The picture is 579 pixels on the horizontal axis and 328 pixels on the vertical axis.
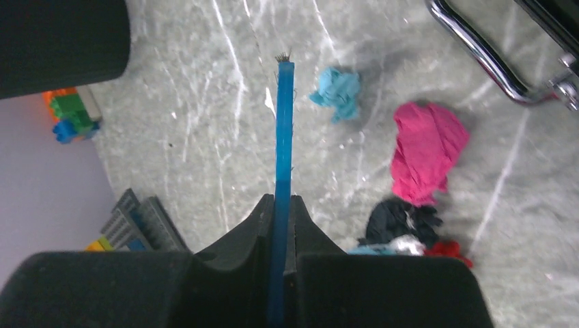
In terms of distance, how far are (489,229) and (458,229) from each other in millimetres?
21

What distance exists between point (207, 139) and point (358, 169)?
0.689 ft

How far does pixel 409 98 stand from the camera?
22.5cm

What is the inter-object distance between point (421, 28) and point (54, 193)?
0.708 m

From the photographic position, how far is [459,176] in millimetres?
222

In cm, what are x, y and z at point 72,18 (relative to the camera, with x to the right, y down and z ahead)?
(-26.3, -17.0, 34.6)

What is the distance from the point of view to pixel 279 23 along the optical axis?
27.0 centimetres

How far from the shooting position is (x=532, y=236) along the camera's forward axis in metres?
0.207

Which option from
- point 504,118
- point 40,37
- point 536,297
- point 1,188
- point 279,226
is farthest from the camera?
point 1,188

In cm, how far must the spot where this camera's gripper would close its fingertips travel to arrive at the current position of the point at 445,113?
13.1

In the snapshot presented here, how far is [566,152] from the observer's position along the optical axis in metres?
0.182

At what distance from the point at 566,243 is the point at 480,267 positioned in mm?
59

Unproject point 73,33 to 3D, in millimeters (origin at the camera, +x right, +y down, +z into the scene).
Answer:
(-267, -156, 353)

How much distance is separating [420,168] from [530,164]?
0.071 metres

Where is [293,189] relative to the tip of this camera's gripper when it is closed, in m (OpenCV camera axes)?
(0.005, 0.011, 0.176)

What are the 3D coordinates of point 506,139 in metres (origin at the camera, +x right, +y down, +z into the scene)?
(0.143, -0.016, 0.197)

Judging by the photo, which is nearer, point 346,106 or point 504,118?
point 504,118

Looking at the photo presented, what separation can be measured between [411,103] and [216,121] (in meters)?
0.237

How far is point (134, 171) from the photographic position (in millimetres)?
545

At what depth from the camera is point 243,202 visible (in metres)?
0.385

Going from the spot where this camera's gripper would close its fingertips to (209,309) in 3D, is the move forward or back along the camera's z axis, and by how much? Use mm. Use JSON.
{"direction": "back", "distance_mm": 108}

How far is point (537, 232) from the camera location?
0.204 metres

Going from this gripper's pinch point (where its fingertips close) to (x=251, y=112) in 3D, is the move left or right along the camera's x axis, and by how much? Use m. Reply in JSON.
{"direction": "left", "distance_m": 0.042}

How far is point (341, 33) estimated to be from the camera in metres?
0.240

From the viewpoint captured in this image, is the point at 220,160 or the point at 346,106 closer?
the point at 346,106

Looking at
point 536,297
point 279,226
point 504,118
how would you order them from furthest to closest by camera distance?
point 536,297 → point 504,118 → point 279,226

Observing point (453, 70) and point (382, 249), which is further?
point (382, 249)
